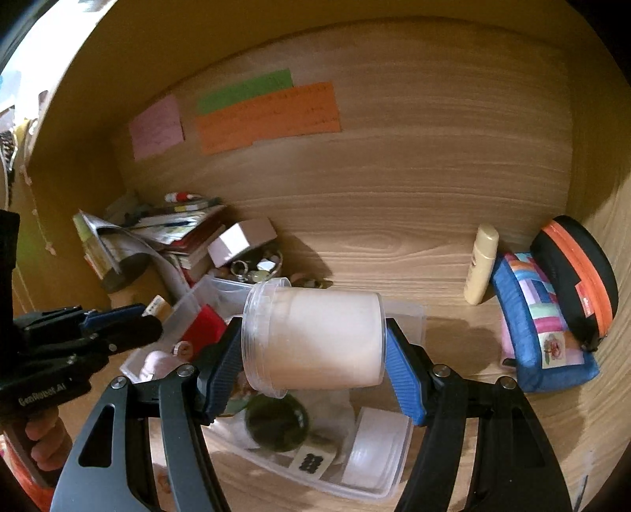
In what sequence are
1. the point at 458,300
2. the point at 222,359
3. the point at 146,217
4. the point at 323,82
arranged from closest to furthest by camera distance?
the point at 222,359
the point at 323,82
the point at 458,300
the point at 146,217

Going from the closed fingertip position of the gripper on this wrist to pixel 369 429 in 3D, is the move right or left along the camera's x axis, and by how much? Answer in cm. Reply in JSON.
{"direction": "right", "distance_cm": 3.5}

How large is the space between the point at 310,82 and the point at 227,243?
222 mm

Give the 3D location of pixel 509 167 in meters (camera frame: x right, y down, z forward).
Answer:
(0.233, -0.111, 0.201)

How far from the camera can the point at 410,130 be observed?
22.5 centimetres

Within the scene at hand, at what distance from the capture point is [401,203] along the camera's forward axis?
27.7cm

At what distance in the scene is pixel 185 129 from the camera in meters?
0.293

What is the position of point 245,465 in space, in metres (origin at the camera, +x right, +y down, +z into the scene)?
(-0.060, 0.183, 0.157)

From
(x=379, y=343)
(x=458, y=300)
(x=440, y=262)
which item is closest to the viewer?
(x=379, y=343)

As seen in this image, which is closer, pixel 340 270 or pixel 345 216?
pixel 345 216

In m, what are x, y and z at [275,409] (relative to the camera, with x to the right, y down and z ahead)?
(-0.022, 0.087, 0.125)

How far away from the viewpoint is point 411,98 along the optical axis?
20.3 cm

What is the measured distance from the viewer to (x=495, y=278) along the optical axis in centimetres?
22.9

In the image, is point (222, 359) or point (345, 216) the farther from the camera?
point (345, 216)

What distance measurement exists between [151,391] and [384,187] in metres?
0.287

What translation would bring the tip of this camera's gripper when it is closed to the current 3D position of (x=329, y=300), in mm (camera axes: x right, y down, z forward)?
(7, -18, -12)

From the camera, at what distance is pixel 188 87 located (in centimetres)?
25.1

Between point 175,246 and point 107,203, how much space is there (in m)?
0.265

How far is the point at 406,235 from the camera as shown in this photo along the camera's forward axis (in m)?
0.298

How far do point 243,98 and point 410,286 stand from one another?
1.118 feet

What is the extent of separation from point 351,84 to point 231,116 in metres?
0.161

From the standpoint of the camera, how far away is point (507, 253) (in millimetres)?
232

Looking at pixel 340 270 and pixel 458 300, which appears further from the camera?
pixel 340 270

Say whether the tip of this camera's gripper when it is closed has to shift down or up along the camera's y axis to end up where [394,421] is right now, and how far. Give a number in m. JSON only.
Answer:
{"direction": "down", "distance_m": 0.066}

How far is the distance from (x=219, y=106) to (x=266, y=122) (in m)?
0.077

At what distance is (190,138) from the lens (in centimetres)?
30.0

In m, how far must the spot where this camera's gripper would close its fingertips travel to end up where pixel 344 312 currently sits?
0.026
